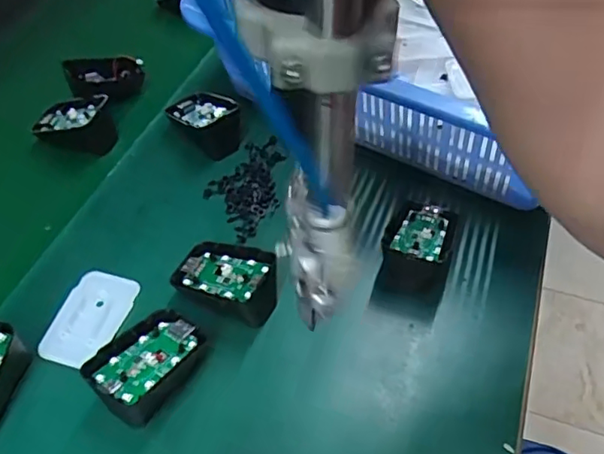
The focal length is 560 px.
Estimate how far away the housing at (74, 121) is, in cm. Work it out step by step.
Endpoints: (31, 129), (117, 129)
True span ~ 7.9 cm
Span in the image = 117 - 31 = 86 px
Depth = focal length * true span / span in the image = 560 * 7.9 / 86 = 51.4 cm
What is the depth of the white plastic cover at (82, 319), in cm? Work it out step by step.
Endpoints: (116, 275), (60, 364)
True span ~ 7.2 cm
Span in the image = sqrt((116 - 60)**2 + (364 - 275)**2) = 105 px
Depth = focal length * true span / span in the image = 560 * 7.2 / 105 = 38.4 cm
